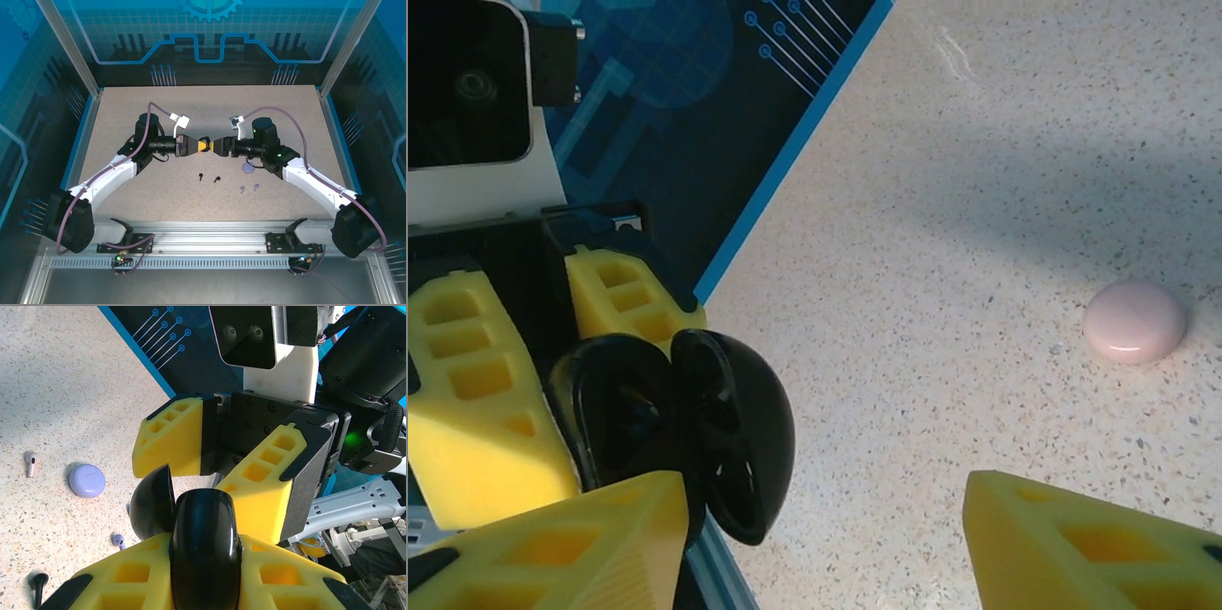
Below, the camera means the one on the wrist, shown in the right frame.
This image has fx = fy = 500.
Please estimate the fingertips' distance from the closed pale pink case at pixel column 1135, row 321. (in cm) 24.6
